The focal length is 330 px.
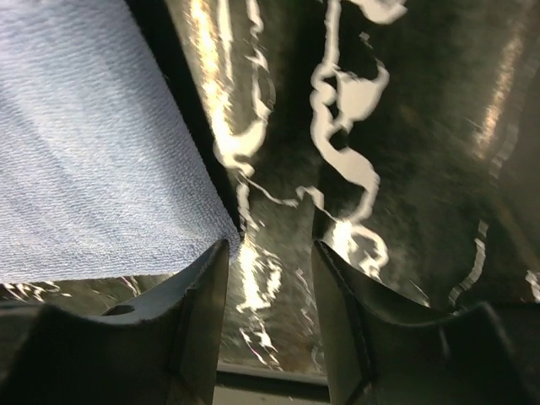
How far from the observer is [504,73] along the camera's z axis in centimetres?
9.9

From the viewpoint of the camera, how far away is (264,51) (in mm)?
107

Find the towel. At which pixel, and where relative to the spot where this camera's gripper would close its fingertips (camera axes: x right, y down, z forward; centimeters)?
(93, 159), offset (-6.9, -3.7, -2.1)

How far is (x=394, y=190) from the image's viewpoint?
5.12 inches

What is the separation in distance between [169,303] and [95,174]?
7.8cm

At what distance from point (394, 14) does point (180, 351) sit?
0.106 m

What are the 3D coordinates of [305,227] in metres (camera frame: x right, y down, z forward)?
(0.015, 0.010, 0.150)

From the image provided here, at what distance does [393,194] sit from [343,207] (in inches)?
0.81

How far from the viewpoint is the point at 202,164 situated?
0.134 meters

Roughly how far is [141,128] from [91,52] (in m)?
0.027

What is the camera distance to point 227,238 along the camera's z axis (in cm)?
15.6

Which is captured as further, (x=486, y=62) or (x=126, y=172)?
(x=126, y=172)

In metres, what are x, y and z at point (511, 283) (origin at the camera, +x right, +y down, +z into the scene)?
(0.109, 0.036, 0.150)

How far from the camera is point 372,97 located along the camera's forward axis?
4.32 inches

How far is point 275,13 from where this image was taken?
0.099 meters

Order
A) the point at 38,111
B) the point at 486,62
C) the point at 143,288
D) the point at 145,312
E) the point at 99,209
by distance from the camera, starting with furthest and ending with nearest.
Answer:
1. the point at 143,288
2. the point at 99,209
3. the point at 38,111
4. the point at 486,62
5. the point at 145,312

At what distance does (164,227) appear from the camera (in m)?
0.147

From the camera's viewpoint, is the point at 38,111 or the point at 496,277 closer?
the point at 38,111
